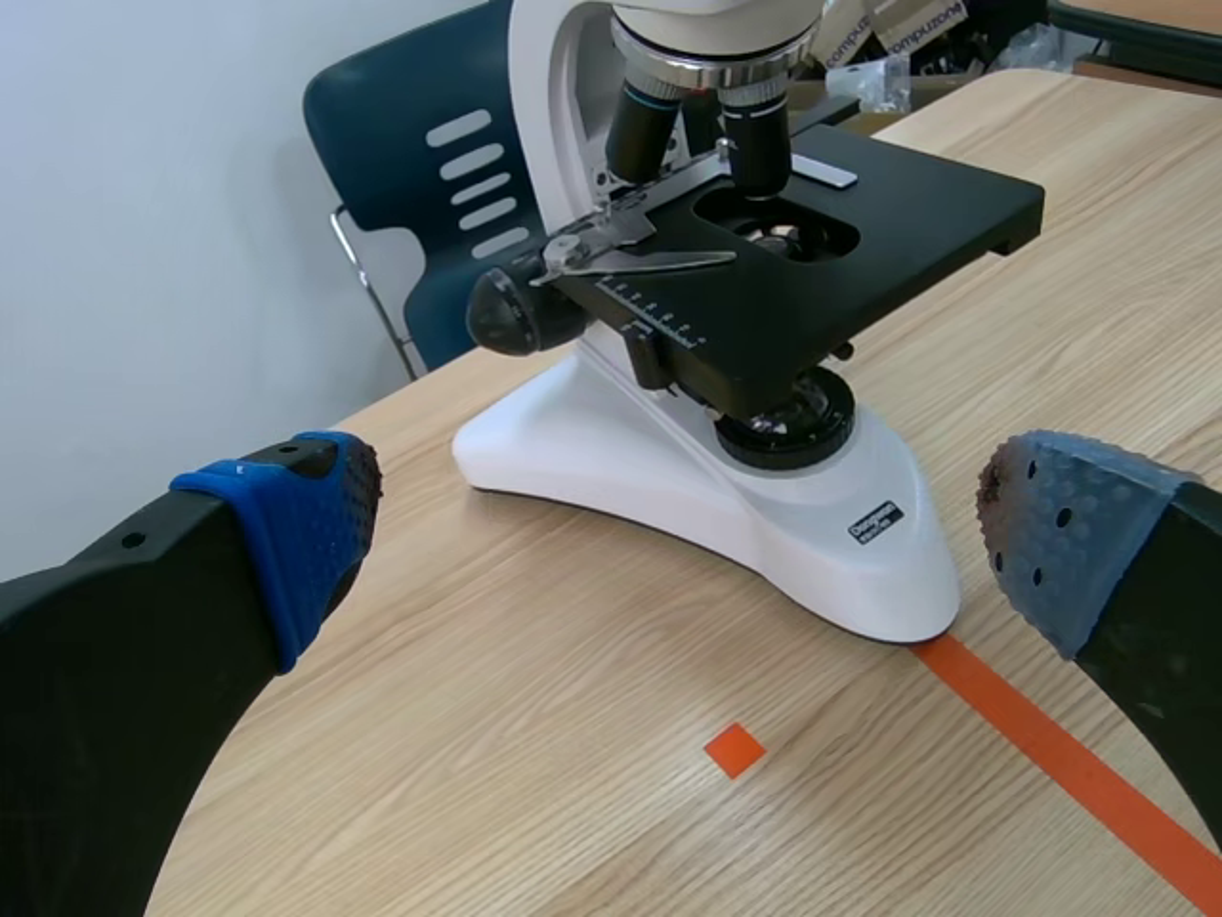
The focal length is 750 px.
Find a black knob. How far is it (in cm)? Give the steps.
Location: (516, 319)
Edges: (484, 273), (549, 348)
Size in pixels = sqrt((549 - 484)^2 + (348 - 273)^2) = 99 px
Physical size ≈ 4.8 cm
Distance = focal length * physical size / size in pixels = 750 * 4.8 / 99 = 36.4 cm
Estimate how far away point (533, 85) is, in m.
0.31
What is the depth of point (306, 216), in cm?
120.2
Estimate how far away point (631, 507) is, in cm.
39.9
